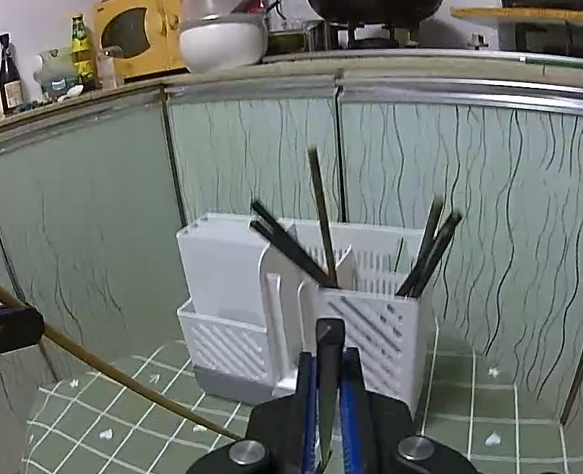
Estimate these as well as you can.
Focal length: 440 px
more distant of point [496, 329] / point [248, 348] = point [496, 329]
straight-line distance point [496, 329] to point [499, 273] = 10.5 cm
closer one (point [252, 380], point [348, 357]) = point [348, 357]
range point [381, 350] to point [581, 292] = 40.5 cm
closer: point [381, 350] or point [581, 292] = point [381, 350]
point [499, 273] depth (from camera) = 63.0 cm
